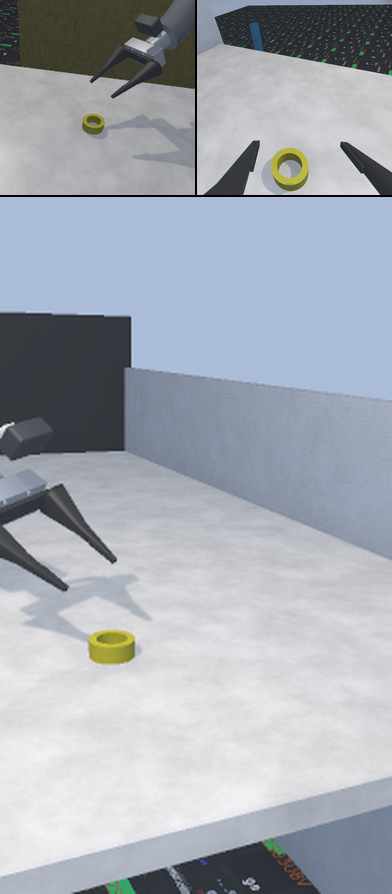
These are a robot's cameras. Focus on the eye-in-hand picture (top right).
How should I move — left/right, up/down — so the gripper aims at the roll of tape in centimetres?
left: 0.6, down: 6.4
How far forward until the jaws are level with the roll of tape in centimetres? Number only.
3.0
